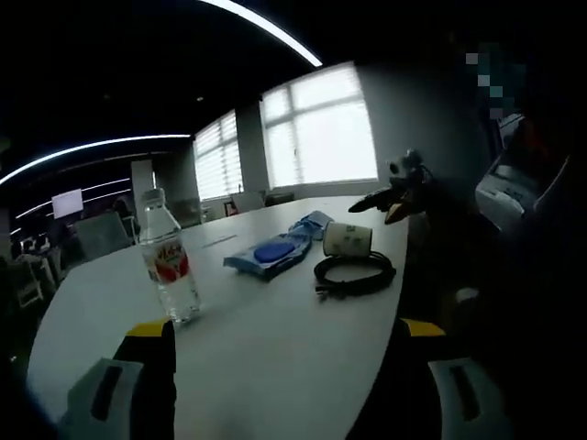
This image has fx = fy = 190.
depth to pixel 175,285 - 20.1 cm.
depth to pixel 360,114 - 208.4 cm.
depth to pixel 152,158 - 464.6 cm.
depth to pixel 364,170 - 231.6 cm.
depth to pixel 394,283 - 25.4 cm.
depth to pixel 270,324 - 21.1 cm.
